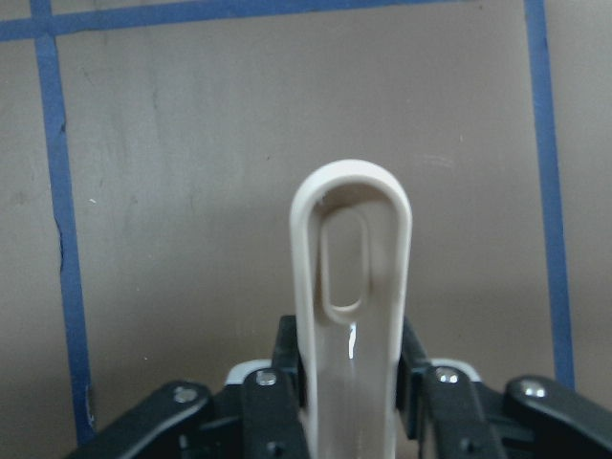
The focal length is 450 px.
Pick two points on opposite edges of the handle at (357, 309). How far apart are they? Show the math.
Physical span ≈ 3.5 cm
Opposite edges: (295, 309), (404, 309)
Apparent span = 404 - 295 = 109 px
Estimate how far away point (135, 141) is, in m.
0.217
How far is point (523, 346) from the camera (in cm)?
22.1
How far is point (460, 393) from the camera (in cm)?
10.0
